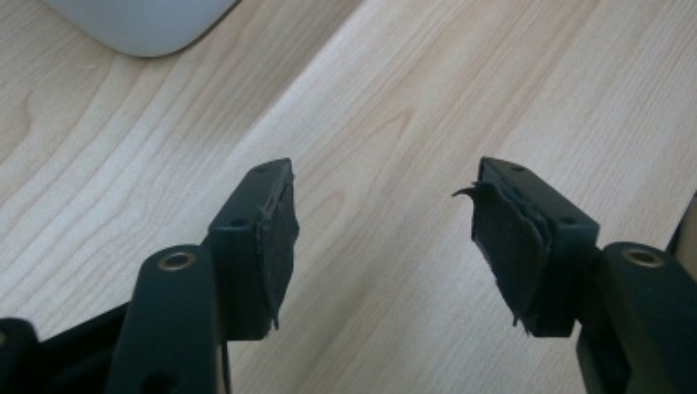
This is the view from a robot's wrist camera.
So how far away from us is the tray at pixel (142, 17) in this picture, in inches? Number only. 6.0
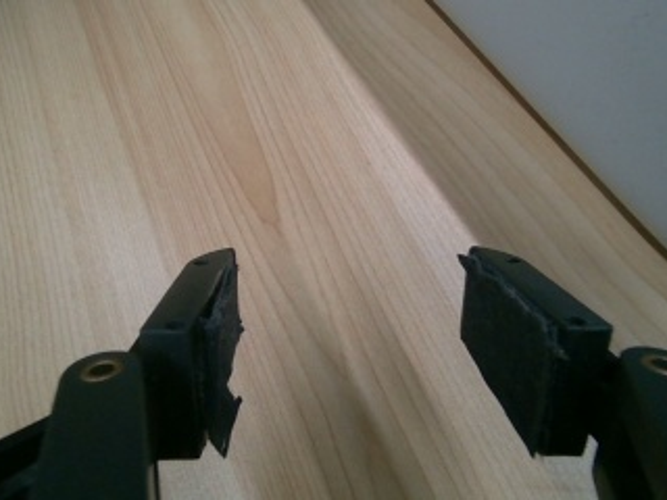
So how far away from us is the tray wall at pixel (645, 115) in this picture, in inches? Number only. 4.7
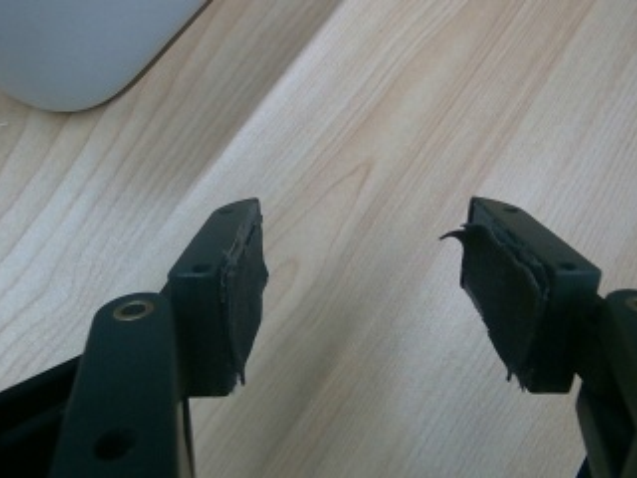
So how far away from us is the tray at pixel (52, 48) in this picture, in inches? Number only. 5.4
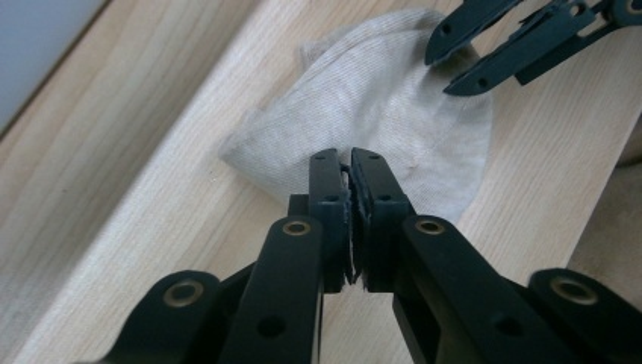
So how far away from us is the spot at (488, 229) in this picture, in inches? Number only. 5.7
